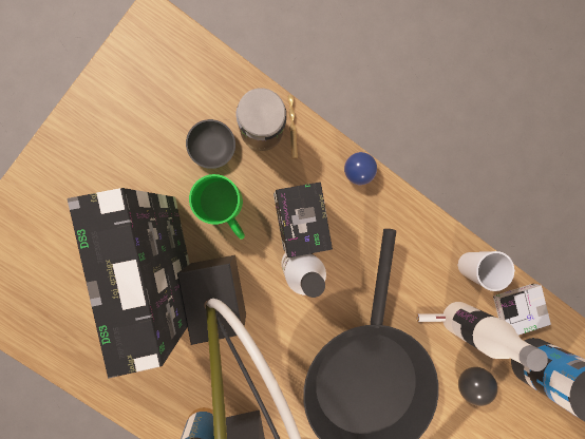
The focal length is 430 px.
what depth is the surface at column 281, row 351 at
=> approx. 765 mm
what depth is the box located at column 302, row 220 at
=> approx. 611 mm
what depth is the ball located at column 477, row 386 at
=> approx. 729 mm
what depth is the bowl located at column 210, row 144 at
=> approx. 746 mm
